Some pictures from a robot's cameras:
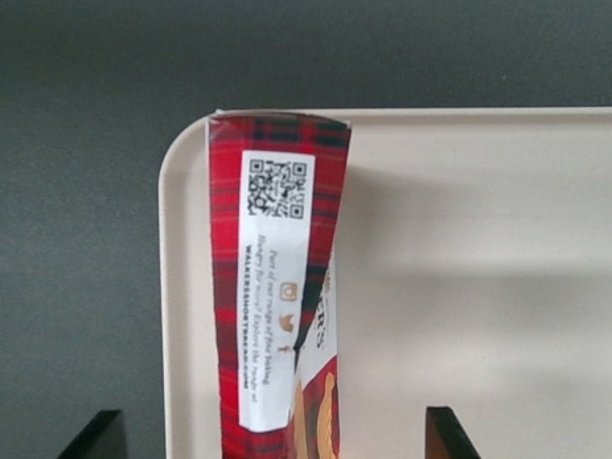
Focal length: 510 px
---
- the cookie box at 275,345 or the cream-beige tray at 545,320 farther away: cream-beige tray
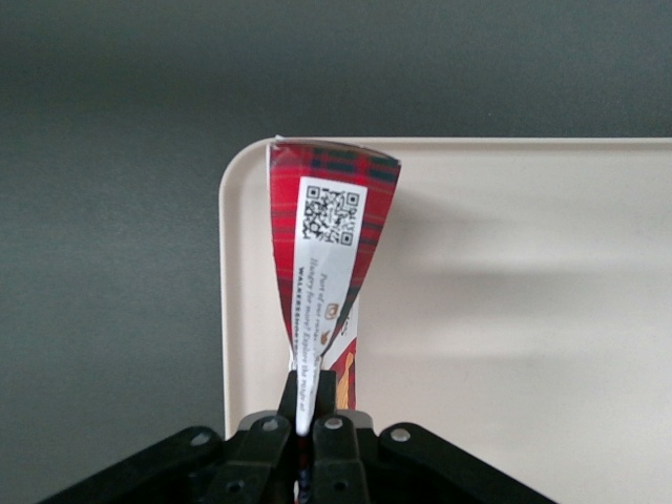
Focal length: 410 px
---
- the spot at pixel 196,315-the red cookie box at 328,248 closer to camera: red cookie box at 328,248
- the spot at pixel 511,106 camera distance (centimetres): 24.3
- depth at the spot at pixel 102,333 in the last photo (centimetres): 24.7
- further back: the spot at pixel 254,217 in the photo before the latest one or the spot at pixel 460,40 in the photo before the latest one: spot at pixel 460,40 in the photo before the latest one
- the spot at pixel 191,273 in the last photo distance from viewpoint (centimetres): 24.6
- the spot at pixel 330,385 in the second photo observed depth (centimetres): 14.3
